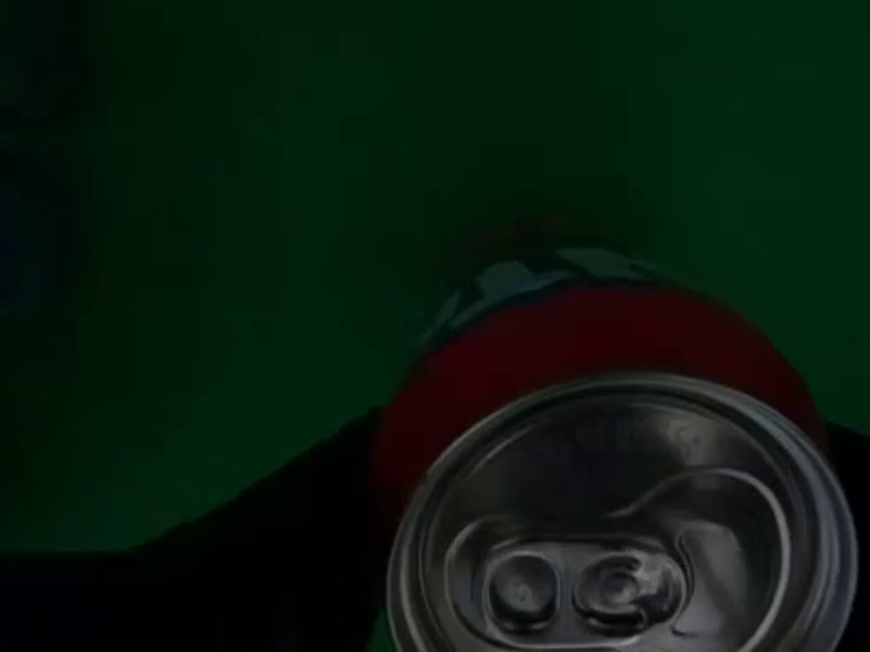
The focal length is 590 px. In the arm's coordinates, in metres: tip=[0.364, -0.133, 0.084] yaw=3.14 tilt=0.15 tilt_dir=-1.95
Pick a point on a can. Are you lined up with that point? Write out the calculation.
Can: at (615, 517)
Going straight down, the gripper lands at: (571, 433)
Offset right in the image ≈ 0.000 m
Offset up in the image ≈ 0.004 m
Image right, in the arm's axes = (cos(yaw), sin(yaw)) = (cos(3.14), sin(3.14)) = (-1.000, 0.002)
Image up, in the arm's axes = (-sin(yaw), cos(yaw)) = (-0.002, -1.000)
Move = offset right × image right + offset up × image up = 0.000 × (-1.000, 0.002) + 0.004 × (-0.002, -1.000) = (0.000, -0.004) m
Target = tip + move = (0.364, -0.133) + (0.000, -0.004) = (0.364, -0.137) m
Length of the move = √(0.000² + (-0.004)²) = 0.004 m
Lined up (within 0.02 m)? 0.004 < 0.02, so yes
